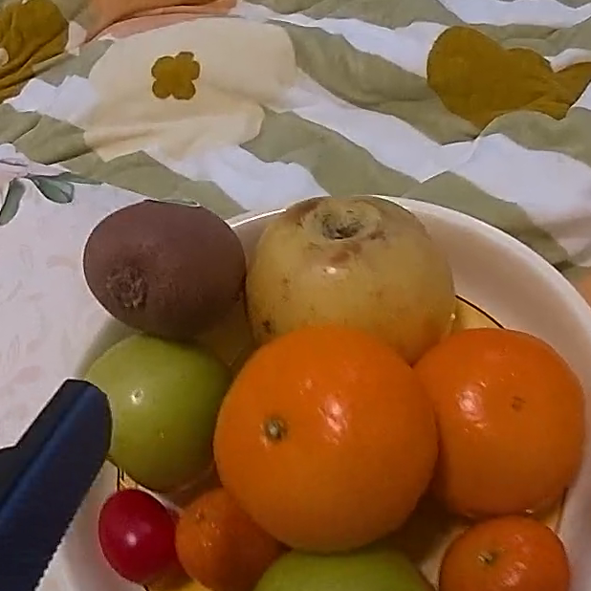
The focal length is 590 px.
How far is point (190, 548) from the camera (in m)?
0.154
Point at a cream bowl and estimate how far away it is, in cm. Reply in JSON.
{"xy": [589, 354], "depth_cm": 18.0}
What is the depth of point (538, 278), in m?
0.200
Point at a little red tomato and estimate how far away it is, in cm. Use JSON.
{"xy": [138, 535], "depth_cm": 16.0}
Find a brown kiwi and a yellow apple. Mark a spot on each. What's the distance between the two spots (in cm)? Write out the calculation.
Brown kiwi: at (165, 271), depth ≈ 16.9 cm
Yellow apple: at (350, 274), depth ≈ 17.4 cm
Offset in the image plane ≈ 5.5 cm
Depth offset = 17.4 - 16.9 = 0.5 cm
Total distance = √(offset in the image plane² + depth offset²) = √(5.5² + 0.5²) = 5.5 cm
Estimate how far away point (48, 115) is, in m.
0.710
